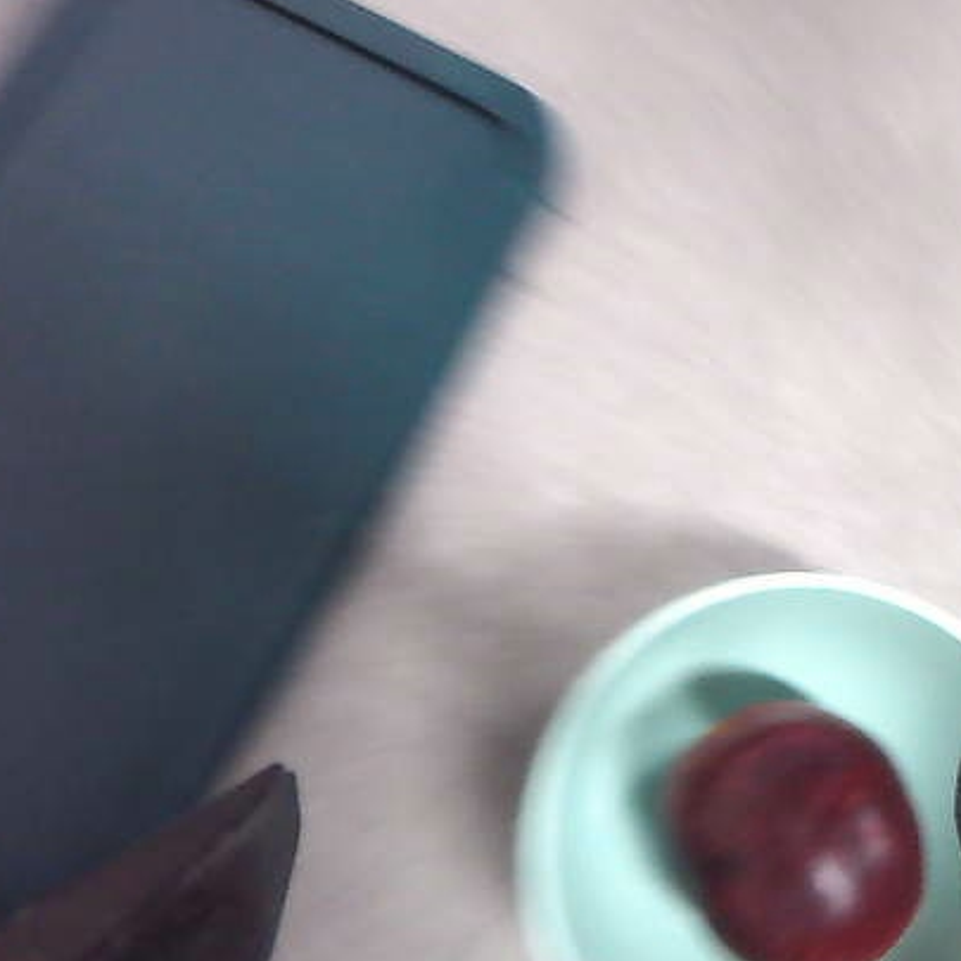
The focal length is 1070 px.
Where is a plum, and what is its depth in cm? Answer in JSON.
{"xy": [791, 819], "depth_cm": 22.6}
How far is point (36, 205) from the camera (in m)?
0.300
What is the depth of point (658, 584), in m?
0.291
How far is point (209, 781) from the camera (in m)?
0.274
